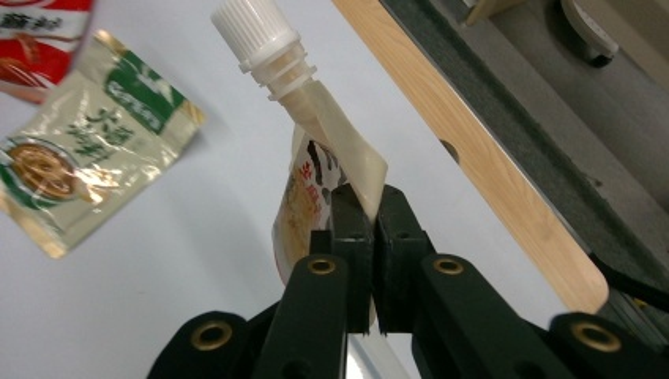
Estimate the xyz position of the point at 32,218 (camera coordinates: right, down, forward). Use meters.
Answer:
(-0.255, 0.025, 0.288)

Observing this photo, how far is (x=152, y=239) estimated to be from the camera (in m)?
0.306

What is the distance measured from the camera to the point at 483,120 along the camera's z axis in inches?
50.58

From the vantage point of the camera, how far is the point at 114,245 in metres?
0.297

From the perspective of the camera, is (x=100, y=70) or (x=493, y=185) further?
(x=493, y=185)

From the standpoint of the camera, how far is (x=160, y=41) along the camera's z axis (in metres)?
0.383

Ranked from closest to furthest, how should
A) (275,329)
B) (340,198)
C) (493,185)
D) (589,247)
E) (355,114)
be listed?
1. (275,329)
2. (340,198)
3. (355,114)
4. (493,185)
5. (589,247)

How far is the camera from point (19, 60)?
316 millimetres

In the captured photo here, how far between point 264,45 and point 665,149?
6.431 feet

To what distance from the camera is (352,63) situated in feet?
1.407

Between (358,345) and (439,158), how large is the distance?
0.737 ft

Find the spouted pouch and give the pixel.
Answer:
[316, 185]

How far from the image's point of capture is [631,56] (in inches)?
42.43

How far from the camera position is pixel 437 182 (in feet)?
1.283

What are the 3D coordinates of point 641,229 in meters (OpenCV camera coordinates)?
(1.130, 0.149, 1.250)

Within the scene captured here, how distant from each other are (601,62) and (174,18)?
5.972 feet

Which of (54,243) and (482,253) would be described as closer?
(54,243)

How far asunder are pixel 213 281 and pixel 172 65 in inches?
9.46
